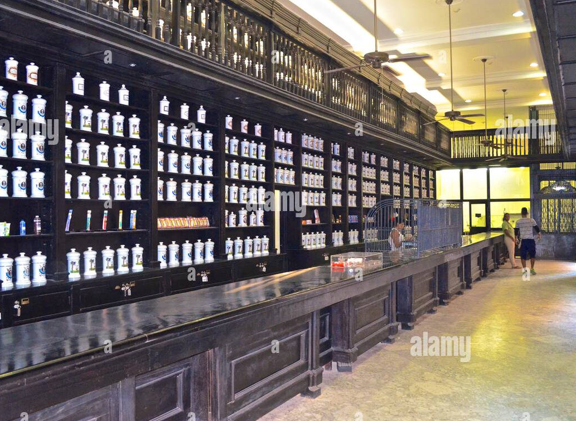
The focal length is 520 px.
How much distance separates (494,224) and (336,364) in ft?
44.8

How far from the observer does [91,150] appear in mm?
5171

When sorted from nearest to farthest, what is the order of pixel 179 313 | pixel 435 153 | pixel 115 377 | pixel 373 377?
pixel 115 377
pixel 179 313
pixel 373 377
pixel 435 153

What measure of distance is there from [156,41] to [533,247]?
10.2 meters

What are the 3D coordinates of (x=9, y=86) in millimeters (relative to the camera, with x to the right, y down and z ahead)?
(-2358, -1053, 4349)

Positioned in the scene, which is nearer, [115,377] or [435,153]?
[115,377]

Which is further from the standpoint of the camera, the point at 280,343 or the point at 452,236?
the point at 452,236

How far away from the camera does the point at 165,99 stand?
5.72 meters

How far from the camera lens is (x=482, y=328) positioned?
638 cm

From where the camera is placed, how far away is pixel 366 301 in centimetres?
511

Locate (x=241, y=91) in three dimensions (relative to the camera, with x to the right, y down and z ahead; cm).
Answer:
(-52, -134, 587)

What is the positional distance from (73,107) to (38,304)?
196 cm

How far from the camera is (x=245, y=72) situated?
598 cm

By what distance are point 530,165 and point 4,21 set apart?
1547cm

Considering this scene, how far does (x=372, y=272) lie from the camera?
5014 millimetres

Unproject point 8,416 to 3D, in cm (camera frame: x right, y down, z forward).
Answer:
(-96, 71, 172)

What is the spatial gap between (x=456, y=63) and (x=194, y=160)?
23.6ft

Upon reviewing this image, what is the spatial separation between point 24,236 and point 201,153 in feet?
8.31

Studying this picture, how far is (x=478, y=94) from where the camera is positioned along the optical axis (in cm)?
1366

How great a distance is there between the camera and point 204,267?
5.99 m

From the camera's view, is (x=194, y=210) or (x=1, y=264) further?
(x=194, y=210)

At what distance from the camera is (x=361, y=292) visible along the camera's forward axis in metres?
4.62

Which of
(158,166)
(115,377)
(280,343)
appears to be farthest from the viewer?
(158,166)
